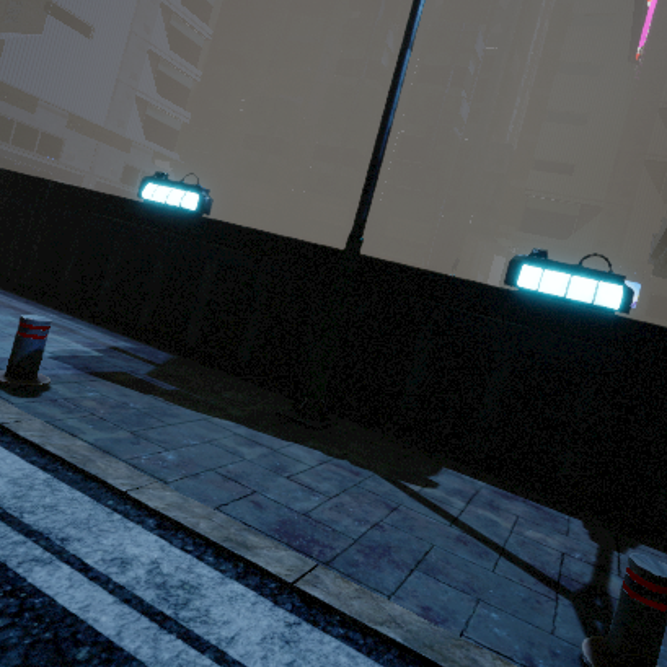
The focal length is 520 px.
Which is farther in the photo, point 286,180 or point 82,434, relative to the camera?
point 286,180

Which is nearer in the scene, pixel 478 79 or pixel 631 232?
pixel 631 232

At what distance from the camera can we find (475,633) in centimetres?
282

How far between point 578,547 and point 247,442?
294cm

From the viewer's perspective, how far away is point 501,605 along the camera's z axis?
314 centimetres

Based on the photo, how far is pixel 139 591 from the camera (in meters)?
2.61

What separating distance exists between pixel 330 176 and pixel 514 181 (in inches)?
934

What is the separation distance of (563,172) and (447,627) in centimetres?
6400

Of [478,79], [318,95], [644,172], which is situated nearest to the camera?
[644,172]

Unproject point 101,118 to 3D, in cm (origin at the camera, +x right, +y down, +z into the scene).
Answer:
(-2680, -2553, 6259)

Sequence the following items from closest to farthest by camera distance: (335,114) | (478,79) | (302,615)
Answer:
(302,615)
(478,79)
(335,114)

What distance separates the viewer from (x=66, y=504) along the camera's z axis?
3208 mm

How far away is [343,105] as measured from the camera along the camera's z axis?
220 feet

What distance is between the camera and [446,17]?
63290 millimetres

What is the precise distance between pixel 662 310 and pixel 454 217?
84.6ft

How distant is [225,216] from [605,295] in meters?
78.6

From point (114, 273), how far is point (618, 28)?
67967 mm

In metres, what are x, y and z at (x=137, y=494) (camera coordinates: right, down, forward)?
(-1.17, 0.97, 3.44)

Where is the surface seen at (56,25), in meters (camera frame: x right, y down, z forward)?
(-28.57, -32.34, 55.25)

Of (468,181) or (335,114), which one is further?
(335,114)

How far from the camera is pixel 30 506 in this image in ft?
10.2

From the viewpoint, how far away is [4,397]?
181 inches

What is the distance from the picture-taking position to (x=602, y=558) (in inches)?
163
